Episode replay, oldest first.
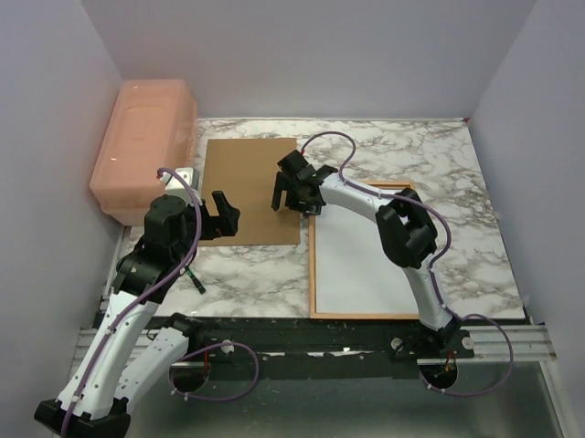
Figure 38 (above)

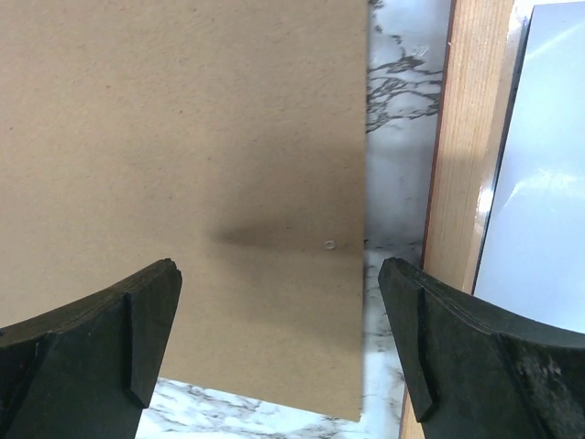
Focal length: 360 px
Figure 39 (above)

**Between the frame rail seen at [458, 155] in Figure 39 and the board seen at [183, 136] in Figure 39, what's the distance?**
10.9 cm

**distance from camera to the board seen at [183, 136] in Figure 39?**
15.5 cm

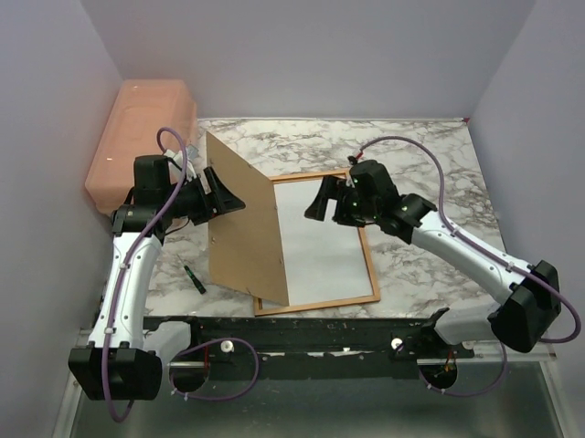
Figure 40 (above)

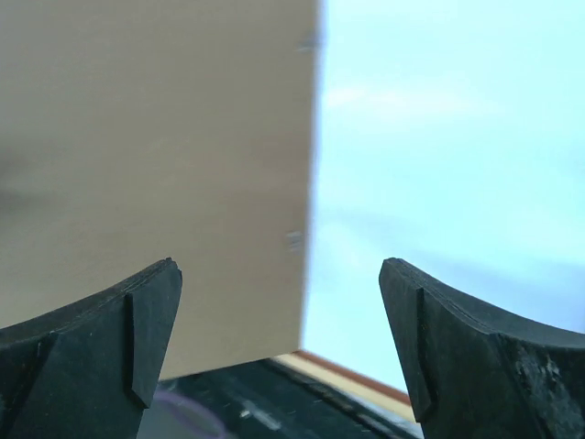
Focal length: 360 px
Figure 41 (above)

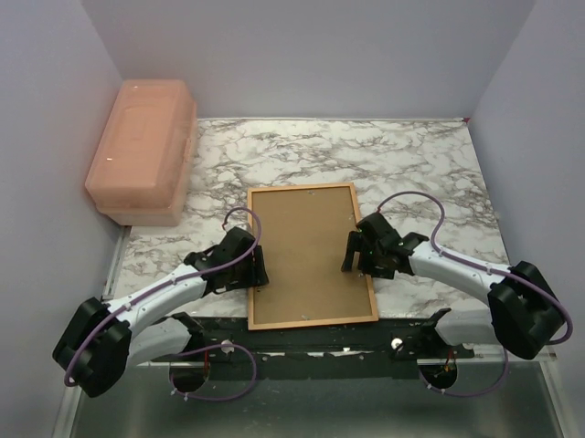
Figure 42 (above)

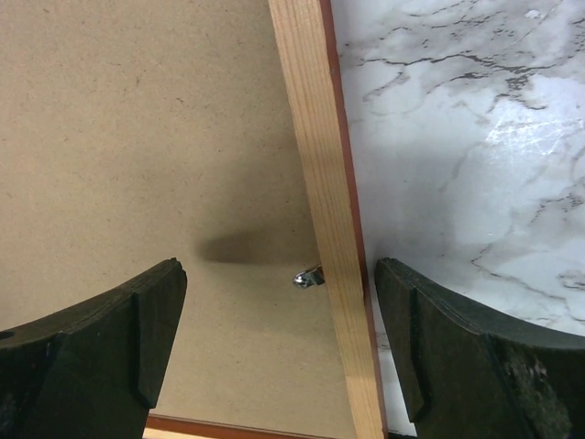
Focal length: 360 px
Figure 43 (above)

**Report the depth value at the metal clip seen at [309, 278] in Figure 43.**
15.6 cm

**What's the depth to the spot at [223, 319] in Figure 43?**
18.3 cm

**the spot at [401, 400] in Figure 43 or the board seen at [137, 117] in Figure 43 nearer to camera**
The board seen at [137, 117] in Figure 43

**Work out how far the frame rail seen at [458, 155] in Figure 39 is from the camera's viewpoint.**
11.8 cm

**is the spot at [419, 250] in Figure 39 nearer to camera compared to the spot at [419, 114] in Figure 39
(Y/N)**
N

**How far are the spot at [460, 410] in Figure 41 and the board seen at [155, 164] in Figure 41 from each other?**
25.9 cm

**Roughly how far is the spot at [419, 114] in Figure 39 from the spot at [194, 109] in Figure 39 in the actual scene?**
8.8 cm

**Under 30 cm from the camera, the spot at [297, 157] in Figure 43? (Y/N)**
Y

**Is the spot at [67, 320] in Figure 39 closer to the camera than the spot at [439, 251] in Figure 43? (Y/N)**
Y

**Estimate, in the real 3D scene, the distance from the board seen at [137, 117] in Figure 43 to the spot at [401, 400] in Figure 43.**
18.5 cm

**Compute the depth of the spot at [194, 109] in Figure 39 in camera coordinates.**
14.8 cm

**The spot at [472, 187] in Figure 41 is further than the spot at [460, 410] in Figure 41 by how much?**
19.0 cm

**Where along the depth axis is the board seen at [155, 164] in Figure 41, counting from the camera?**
27.8 cm

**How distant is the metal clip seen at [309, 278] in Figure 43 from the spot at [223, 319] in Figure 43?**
5.6 cm

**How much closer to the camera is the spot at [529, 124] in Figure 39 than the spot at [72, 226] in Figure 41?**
14.5 cm

